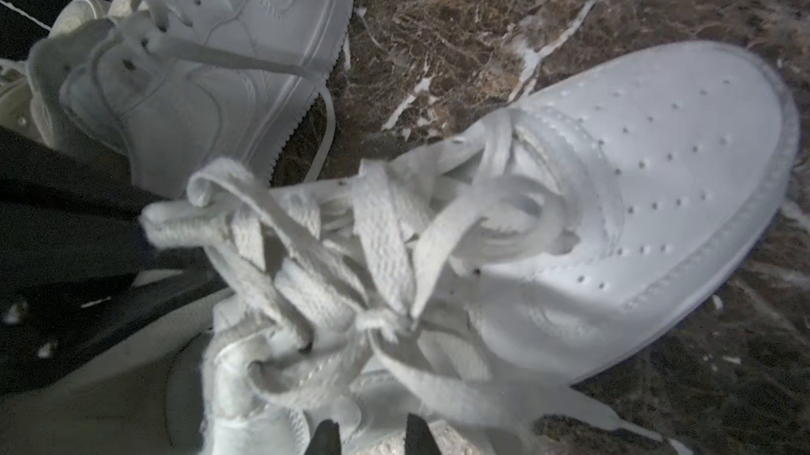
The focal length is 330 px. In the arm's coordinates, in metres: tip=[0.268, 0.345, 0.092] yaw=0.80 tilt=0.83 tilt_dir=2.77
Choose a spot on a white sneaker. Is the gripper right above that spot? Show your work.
White sneaker: pixel (638, 187)
Spot straight below the gripper: (375, 430)
Error right in the image ≈ 0.079 m
Error up in the image ≈ 0.065 m
Image right, in the arm's axes = (cos(yaw), sin(yaw)) = (cos(0.80), sin(0.80)) = (0.697, 0.717)
Image up, in the arm's axes = (-sin(yaw), cos(yaw)) = (-0.717, 0.697)
Move = error right · image right + error up · image up = 0.079 · (0.697, 0.717) + 0.065 · (-0.717, 0.697) = (0.008, 0.102) m
New position = tip + move = (0.268, 0.345) + (0.008, 0.102) = (0.276, 0.447) m
Length of the move = √(0.008² + 0.102²) = 0.102 m
Lined up (within 0.02 m)? 0.102 ≥ 0.02, so no
